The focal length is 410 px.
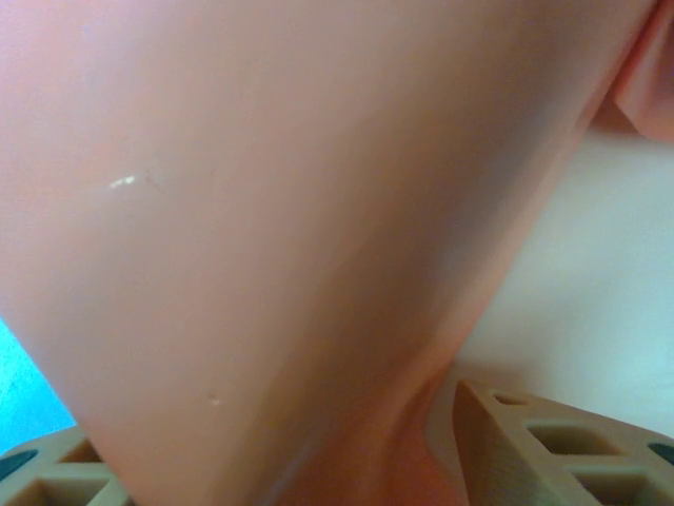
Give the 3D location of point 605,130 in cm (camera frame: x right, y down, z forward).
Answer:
(6.0, -2.6, 9.0)

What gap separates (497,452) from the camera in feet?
0.230

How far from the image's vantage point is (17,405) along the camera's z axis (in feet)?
0.558

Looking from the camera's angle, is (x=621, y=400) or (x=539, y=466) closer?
(x=539, y=466)

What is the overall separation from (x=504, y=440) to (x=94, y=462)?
0.224 feet

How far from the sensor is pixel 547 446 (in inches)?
2.86

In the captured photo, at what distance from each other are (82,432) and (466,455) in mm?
74

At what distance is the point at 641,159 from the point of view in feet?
0.291

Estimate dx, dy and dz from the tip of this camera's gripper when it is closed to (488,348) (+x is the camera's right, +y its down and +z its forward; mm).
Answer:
(37, -10, 6)

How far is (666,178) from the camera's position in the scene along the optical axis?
0.287ft

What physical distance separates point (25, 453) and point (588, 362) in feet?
0.360

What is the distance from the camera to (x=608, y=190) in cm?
9.1

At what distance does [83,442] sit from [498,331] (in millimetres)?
88

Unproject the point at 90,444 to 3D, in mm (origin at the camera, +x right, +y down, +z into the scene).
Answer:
(-41, 32, 68)

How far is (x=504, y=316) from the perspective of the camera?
0.323 ft

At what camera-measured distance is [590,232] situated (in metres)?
0.092

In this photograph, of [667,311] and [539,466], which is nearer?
[539,466]

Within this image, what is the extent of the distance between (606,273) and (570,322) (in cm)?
1.3

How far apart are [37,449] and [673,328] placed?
4.81 inches

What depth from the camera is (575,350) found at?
0.303ft

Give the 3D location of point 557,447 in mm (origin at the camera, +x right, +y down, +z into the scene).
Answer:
(40, 35, 73)

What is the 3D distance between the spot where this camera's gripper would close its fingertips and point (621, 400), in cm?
6.2

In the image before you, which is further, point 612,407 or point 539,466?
point 612,407
